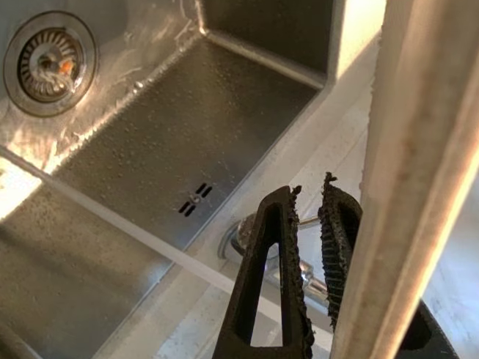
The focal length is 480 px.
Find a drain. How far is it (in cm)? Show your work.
Pixel: (50, 48)
Edges: (49, 12), (49, 115)
Span in pixels = 115 - 12 = 103 px
True span ≈ 10.2 cm
Distance = focal length × true span / span in pixels = 480 × 10.2 / 103 = 47.5 cm
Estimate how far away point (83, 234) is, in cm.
49.8
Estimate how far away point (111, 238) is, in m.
0.497
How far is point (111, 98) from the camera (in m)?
0.548
